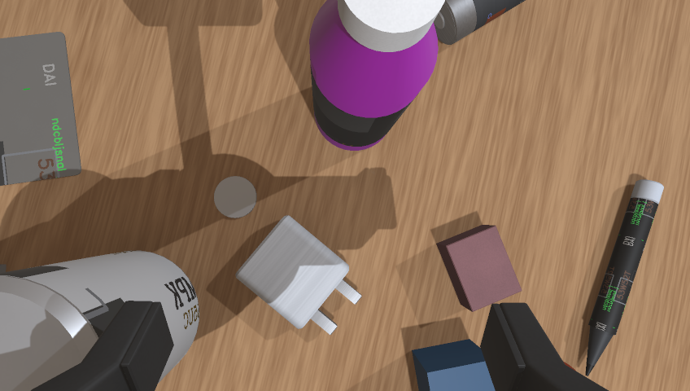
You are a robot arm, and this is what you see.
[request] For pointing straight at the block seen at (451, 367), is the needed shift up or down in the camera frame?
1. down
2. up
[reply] 1. down
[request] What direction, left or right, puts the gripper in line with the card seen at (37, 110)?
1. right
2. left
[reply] 2. left
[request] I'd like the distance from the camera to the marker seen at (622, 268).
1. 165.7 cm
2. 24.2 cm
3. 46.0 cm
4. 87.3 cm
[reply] 2. 24.2 cm
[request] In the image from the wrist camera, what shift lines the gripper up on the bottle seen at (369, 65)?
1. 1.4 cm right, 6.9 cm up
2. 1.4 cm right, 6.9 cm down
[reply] 1. 1.4 cm right, 6.9 cm up
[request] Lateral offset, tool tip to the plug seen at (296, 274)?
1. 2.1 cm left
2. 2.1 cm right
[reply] 1. 2.1 cm left
